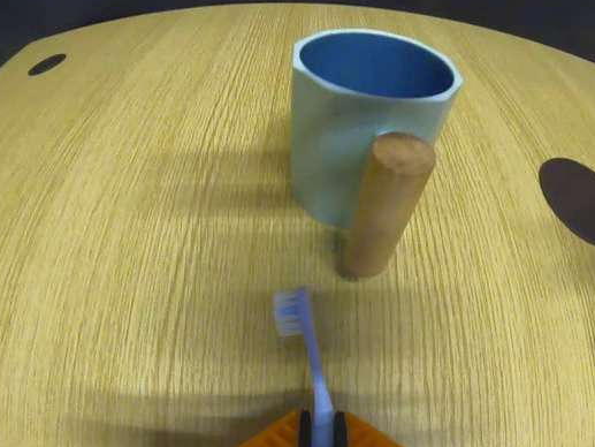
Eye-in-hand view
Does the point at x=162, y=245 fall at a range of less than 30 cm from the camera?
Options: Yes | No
Yes
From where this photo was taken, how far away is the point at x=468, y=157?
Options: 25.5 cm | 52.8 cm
25.5 cm
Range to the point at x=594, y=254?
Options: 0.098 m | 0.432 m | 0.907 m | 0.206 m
0.206 m
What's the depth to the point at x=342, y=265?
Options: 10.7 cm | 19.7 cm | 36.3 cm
19.7 cm
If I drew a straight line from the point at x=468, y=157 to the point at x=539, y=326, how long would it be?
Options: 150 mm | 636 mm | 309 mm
150 mm
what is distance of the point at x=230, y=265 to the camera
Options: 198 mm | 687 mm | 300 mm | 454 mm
198 mm
